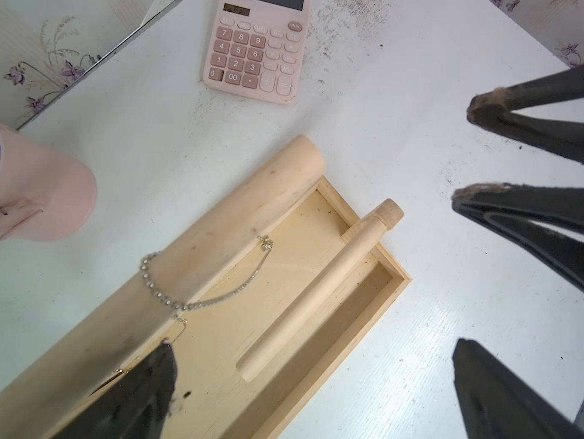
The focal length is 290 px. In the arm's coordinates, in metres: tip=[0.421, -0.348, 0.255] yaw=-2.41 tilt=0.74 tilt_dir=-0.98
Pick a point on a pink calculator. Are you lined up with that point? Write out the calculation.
Pink calculator: at (262, 10)
Going straight down, the gripper lands at: (301, 316)
Offset right in the picture ≈ -0.046 m
Offset up in the picture ≈ 0.335 m
Picture right, in the arm's axes = (cos(yaw), sin(yaw)) = (cos(-2.41), sin(-2.41)) = (-0.744, -0.668)
Picture up, in the arm's axes = (-sin(yaw), cos(yaw)) = (0.668, -0.744)
Move = offset right × picture right + offset up × picture up = -0.046 × (-0.744, -0.668) + 0.335 × (0.668, -0.744) = (0.258, -0.219) m
New position = tip + move = (0.421, -0.348) + (0.258, -0.219) = (0.679, -0.567) m
Distance to move = √(0.258² + (-0.219)²) = 0.338 m
Lined up (within 0.02 m)? 0.338 ≥ 0.02, so no
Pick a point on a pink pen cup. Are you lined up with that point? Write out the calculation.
Pink pen cup: at (36, 203)
Going straight down, the gripper lands at: (301, 316)
Offset right in the picture ≈ -0.230 m
Offset up in the picture ≈ 0.083 m
Picture right, in the arm's axes = (cos(yaw), sin(yaw)) = (cos(-2.41), sin(-2.41)) = (-0.744, -0.668)
Picture up, in the arm's axes = (-sin(yaw), cos(yaw)) = (0.668, -0.744)
Move = offset right × picture right + offset up × picture up = -0.230 × (-0.744, -0.668) + 0.083 × (0.668, -0.744) = (0.227, 0.092) m
New position = tip + move = (0.421, -0.348) + (0.227, 0.092) = (0.648, -0.256) m
Distance to move = √(0.227² + 0.092²) = 0.245 m
Lined up (within 0.02 m)? 0.245 ≥ 0.02, so no
